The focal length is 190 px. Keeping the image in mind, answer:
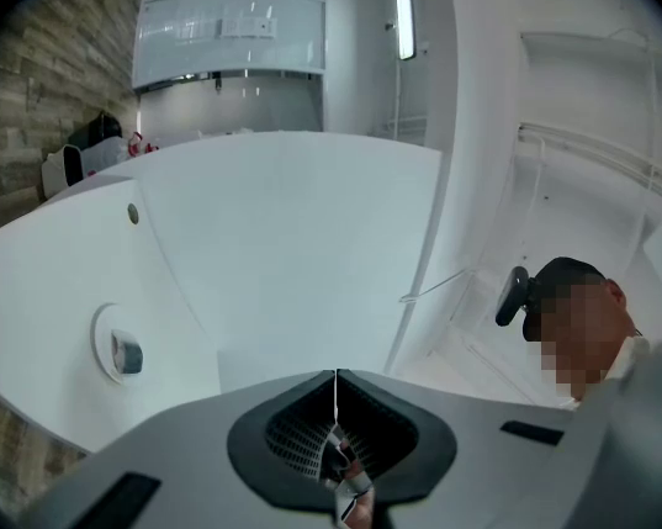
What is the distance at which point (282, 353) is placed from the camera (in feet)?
3.41

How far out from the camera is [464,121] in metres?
0.86

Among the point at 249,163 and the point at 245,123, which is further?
the point at 245,123

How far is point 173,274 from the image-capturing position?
0.58m

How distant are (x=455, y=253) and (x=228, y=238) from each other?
1.72 metres

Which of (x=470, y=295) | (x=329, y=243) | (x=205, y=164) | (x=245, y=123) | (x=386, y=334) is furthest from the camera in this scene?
(x=245, y=123)

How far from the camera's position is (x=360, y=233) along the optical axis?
3.060ft

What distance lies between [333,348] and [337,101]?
3125mm

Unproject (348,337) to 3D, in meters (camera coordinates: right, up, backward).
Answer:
(0.125, -0.535, -1.301)

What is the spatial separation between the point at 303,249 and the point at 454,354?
8.975 feet

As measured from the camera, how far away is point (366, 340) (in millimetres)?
1470

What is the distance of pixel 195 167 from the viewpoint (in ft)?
1.61

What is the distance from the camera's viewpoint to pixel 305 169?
2.189ft

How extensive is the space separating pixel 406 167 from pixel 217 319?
1.19 metres

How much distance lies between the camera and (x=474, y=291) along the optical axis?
75.95 inches

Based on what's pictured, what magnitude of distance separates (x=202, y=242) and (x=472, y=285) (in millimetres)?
2583

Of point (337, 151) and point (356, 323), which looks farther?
point (356, 323)

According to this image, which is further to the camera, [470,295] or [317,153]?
[470,295]

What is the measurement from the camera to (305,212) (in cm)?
74.4

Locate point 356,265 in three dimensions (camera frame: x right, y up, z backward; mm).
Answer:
(143, -6, -1018)

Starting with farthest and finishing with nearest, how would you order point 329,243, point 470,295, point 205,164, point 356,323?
point 470,295 > point 356,323 > point 329,243 > point 205,164

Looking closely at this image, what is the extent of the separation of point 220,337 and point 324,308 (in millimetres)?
570

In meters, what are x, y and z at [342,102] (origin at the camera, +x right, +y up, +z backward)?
(0.140, 2.374, -2.265)
